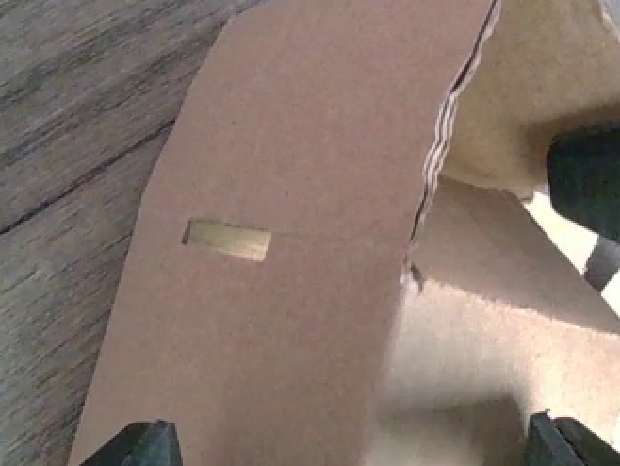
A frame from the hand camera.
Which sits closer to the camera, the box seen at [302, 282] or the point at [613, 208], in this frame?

the box seen at [302, 282]

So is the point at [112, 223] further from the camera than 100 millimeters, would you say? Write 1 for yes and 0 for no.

1

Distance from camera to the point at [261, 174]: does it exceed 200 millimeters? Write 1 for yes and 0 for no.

0

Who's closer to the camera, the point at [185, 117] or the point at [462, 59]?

the point at [462, 59]

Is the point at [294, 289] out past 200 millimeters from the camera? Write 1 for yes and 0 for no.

0

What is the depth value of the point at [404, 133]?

approx. 90 millimeters

